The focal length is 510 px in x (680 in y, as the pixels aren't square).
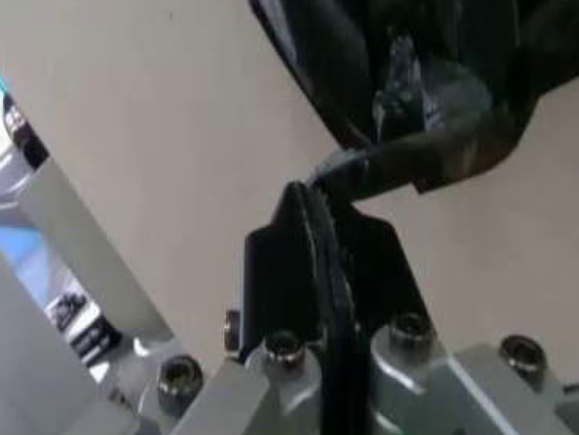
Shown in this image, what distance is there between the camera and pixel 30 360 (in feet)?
3.84

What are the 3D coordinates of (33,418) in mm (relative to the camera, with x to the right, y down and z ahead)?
(-598, 352, 1148)

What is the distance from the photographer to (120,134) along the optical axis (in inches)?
23.03

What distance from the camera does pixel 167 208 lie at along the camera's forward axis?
24.20 inches

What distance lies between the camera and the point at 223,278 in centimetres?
63.6

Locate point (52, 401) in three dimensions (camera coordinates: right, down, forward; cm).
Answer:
(-56.9, 33.0, 118.3)

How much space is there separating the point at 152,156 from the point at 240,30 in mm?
180

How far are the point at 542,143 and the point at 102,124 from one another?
0.46m

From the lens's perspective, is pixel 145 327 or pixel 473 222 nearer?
pixel 473 222

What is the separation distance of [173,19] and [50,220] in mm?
666

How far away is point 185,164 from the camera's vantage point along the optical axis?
569 millimetres

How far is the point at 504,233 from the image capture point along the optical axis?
0.46 metres

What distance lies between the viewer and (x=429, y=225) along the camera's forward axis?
0.49 m

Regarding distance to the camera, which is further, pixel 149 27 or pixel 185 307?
pixel 185 307

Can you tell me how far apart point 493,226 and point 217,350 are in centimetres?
40.2

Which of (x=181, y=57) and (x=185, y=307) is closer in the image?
(x=181, y=57)

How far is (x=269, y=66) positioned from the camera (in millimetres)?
472

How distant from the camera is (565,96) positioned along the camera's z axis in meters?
0.39

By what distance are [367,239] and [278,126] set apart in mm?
385

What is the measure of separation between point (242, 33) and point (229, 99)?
0.06m

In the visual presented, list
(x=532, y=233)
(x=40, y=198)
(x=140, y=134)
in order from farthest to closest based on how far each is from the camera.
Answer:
(x=40, y=198)
(x=140, y=134)
(x=532, y=233)

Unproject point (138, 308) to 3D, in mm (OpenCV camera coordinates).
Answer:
(-319, 144, 1056)

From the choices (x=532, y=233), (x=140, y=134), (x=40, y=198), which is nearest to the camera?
(x=532, y=233)
